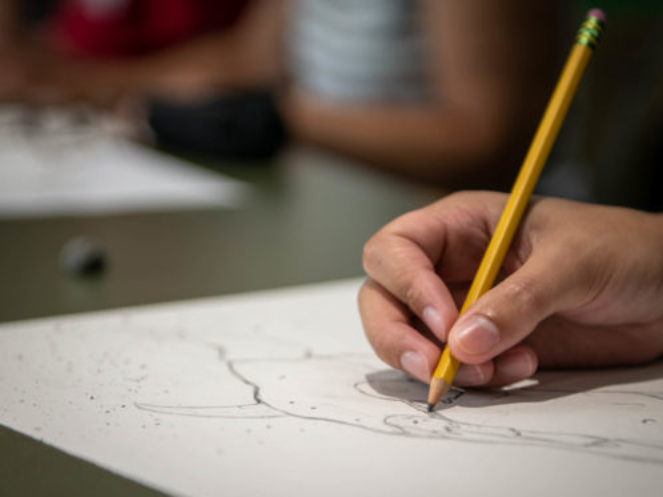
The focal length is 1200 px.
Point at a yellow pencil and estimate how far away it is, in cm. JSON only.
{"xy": [523, 185], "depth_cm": 43.9}
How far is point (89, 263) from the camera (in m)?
0.587
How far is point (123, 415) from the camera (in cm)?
41.3
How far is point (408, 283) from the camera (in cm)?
43.3
